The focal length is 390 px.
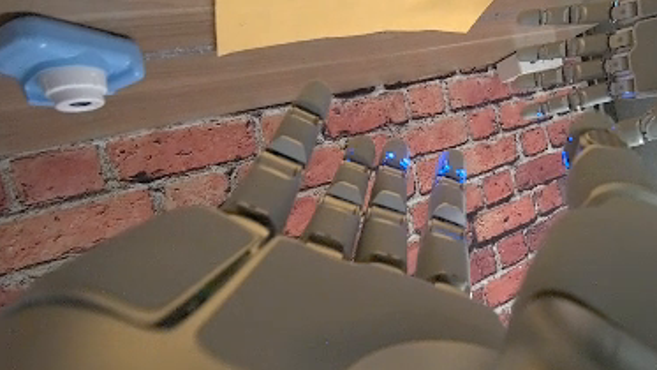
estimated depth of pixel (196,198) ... 0.64m.
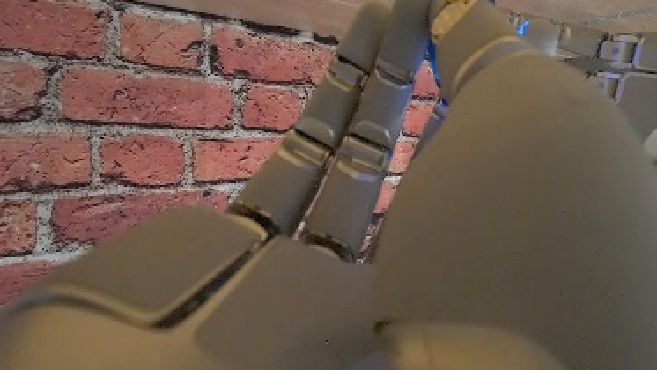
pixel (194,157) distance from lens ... 0.58m.
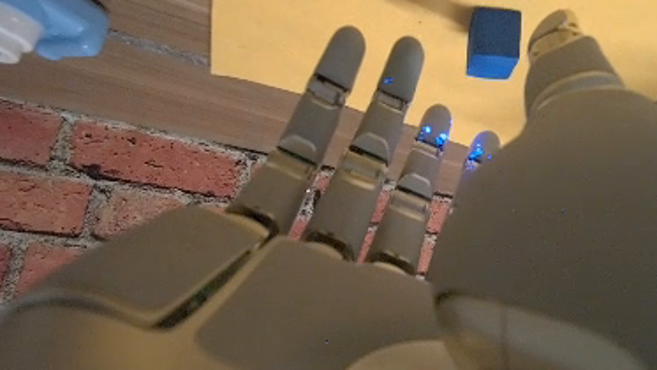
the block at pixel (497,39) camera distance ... 0.19m.
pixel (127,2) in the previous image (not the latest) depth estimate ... 0.53m.
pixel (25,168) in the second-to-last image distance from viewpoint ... 0.52m.
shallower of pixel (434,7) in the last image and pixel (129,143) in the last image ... Pixel (434,7) in the last image.
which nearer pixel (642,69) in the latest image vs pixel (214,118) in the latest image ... Pixel (642,69) in the latest image.
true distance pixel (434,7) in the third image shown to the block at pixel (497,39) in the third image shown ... 0.04m.
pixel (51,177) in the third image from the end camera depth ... 0.60m.
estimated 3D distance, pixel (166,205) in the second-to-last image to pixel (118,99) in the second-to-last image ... 0.13m.
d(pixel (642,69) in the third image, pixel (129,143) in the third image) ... 0.56m.
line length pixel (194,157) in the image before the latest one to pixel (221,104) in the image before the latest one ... 0.07m.
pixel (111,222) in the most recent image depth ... 0.55m.
